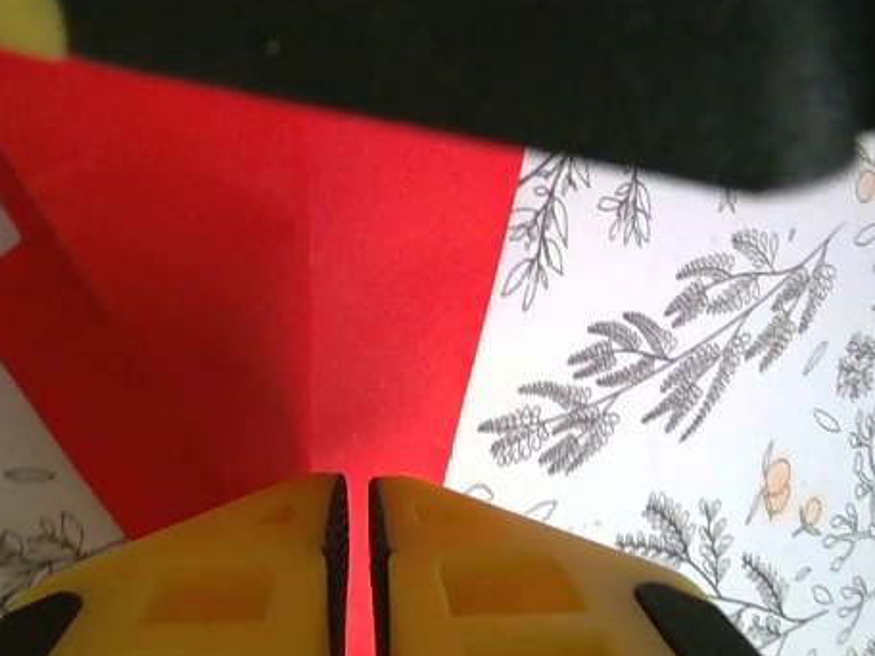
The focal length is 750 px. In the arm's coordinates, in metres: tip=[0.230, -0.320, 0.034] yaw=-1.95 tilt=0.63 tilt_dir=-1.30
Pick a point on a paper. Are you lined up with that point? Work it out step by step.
Paper: at (281, 292)
Going straight down, the gripper lands at: (295, 461)
Offset right in the picture ≈ -0.003 m
Offset up in the picture ≈ 0.026 m
Picture right, in the arm's axes = (cos(yaw), sin(yaw)) = (cos(-1.95), sin(-1.95)) = (-0.370, -0.929)
Picture up, in the arm's axes = (-sin(yaw), cos(yaw)) = (0.929, -0.370)
Move = offset right * picture right + offset up * picture up = -0.003 * (-0.370, -0.929) + 0.026 * (0.929, -0.370) = (0.025, -0.007) m
Goal = tip + move = (0.230, -0.320) + (0.025, -0.007) = (0.255, -0.327) m
Length of the move = sqrt(0.025^2 + (-0.007)^2) = 0.026 m
Lined up (within 0.02 m)? 0.026 >= 0.02, so no
